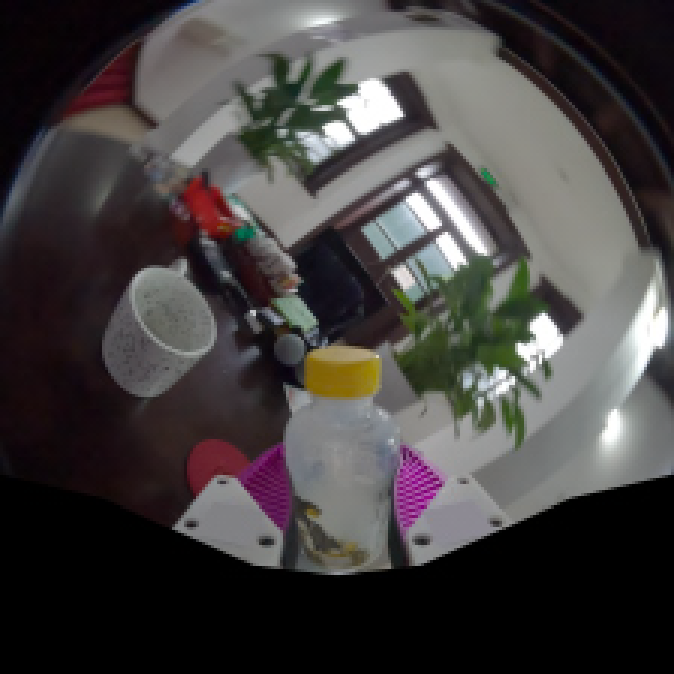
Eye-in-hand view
deeper of the spot at pixel [248, 275] and the spot at pixel [263, 176]: spot at pixel [263, 176]
farther from viewpoint the spot at pixel [326, 145] vs the spot at pixel [251, 133]: spot at pixel [326, 145]
the spot at pixel [398, 130] camera distance (inches): 102.9
more remote of the spot at pixel [485, 302] and the spot at pixel [519, 431]: spot at pixel [485, 302]
Euclidean distance the spot at pixel [485, 302] to the spot at pixel [251, 133] (inches): 28.5
the spot at pixel [398, 130] to the spot at pixel [263, 176] straight line (inches): 74.0
